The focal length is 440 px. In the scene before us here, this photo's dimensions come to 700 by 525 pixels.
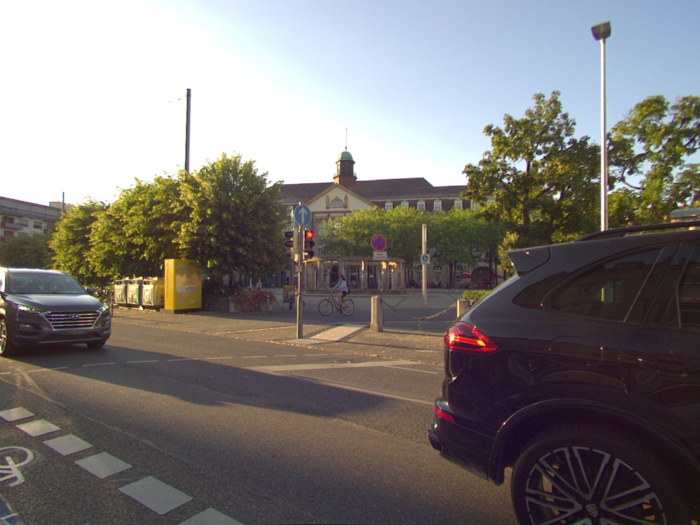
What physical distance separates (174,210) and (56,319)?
13306mm

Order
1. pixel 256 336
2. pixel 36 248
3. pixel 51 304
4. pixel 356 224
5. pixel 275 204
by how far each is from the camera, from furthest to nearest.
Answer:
pixel 356 224 → pixel 36 248 → pixel 275 204 → pixel 256 336 → pixel 51 304

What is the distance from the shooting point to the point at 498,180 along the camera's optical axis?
16.3m

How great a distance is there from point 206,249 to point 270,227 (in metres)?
3.21

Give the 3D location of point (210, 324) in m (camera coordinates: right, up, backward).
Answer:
(-5.20, -2.26, -15.93)

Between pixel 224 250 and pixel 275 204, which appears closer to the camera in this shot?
pixel 224 250

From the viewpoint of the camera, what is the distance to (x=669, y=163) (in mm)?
20584

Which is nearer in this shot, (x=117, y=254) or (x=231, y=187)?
(x=231, y=187)

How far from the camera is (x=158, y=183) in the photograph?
22.4 metres

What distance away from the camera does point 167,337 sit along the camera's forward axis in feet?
39.3

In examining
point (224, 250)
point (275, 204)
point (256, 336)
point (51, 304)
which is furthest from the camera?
point (275, 204)

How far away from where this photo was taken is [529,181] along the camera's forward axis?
50.6 ft

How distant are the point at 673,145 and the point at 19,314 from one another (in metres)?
24.9

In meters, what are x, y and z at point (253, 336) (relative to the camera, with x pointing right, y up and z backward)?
(-2.89, -2.16, -12.89)

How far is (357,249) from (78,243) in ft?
125

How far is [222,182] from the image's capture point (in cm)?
2003

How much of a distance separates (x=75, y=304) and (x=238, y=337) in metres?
5.10

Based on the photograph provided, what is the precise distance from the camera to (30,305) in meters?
7.92

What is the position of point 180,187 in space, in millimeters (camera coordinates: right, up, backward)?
(-8722, 3770, -21847)

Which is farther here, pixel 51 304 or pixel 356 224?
pixel 356 224

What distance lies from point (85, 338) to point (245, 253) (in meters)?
10.5

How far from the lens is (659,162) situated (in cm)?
2054

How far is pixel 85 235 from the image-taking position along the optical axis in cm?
3189
